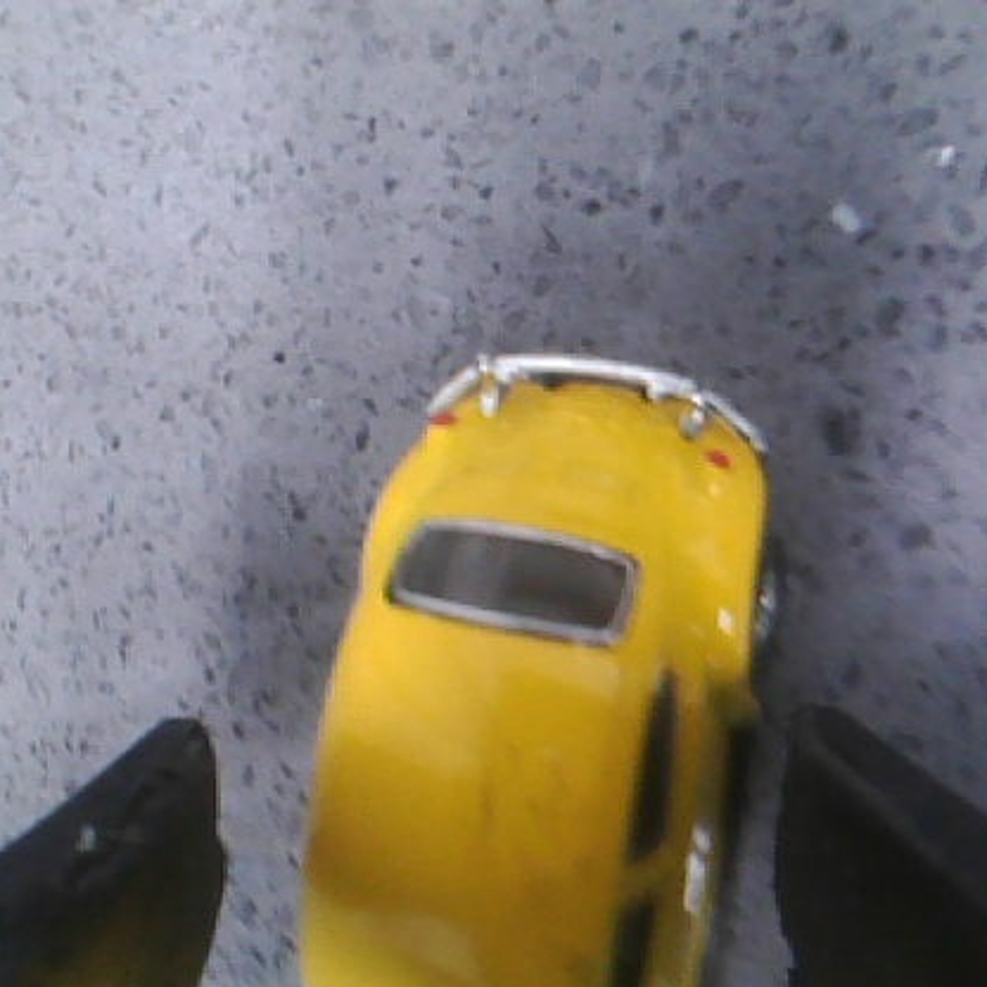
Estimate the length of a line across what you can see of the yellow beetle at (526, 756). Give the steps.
True span ≈ 4.2 cm
Opposite edges: (320, 730), (725, 783)
Span in pixels = sqrt((725 - 320)^2 + (783 - 730)^2) = 408 px
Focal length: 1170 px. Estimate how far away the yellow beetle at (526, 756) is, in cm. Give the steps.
Distance from the camera = focal length * true span / span in pixels = 1170 * 4.2 / 408 = 12.0 cm
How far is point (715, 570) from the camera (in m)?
0.119
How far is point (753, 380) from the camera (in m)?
0.135
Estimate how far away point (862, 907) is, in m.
0.094
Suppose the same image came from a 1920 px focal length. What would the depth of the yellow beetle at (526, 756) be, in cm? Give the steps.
Distance from the camera = focal length * true span / span in pixels = 1920 * 4.2 / 408 = 19.8 cm
